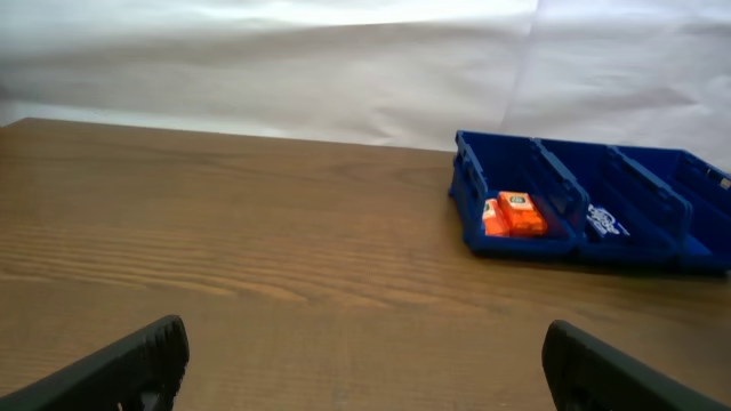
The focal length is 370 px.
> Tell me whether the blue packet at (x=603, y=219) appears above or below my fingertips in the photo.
above
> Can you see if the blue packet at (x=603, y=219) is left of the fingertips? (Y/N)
N
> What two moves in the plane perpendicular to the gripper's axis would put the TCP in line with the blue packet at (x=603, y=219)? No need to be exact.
right: 26 centimetres, then down: 13 centimetres
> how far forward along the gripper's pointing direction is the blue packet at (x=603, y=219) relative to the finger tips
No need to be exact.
31 centimetres
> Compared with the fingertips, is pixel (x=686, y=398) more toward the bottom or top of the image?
bottom
